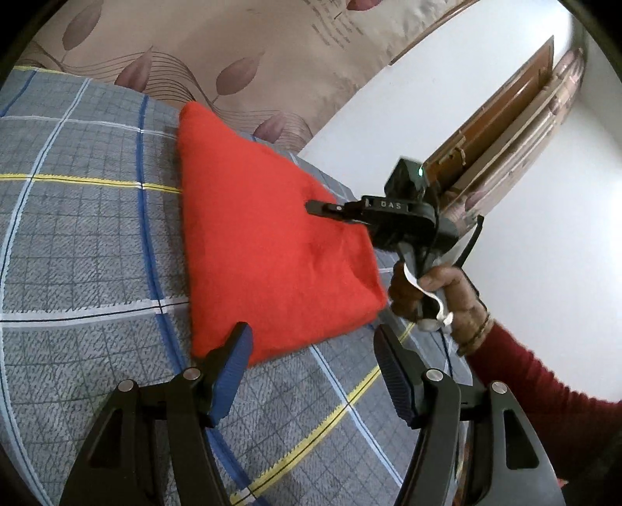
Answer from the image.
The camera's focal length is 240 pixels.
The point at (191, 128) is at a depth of 7.0 inches.
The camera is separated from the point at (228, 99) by 11.8 inches.
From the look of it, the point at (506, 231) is 47.1 inches from the camera.
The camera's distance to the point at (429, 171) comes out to 33.6 inches.
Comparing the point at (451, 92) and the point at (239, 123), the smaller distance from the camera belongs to the point at (239, 123).
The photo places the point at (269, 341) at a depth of 5.5 inches.
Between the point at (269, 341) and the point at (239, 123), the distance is 14.9 inches.
